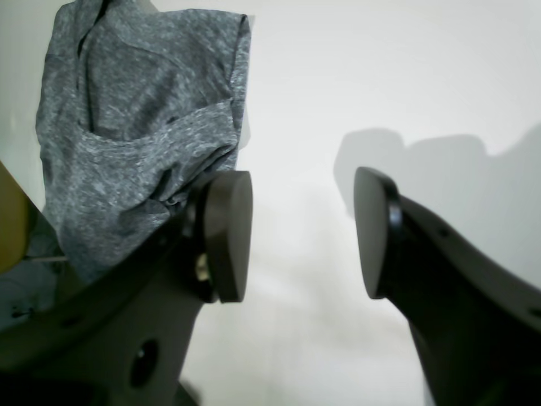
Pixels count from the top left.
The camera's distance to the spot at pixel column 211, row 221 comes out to 8 cm.
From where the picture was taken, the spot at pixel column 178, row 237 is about 8 cm away.
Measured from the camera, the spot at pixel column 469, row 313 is 6 cm away.
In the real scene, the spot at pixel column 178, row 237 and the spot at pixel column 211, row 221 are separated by 1 cm, point to point.
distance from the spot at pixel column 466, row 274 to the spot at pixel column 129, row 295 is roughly 7 cm
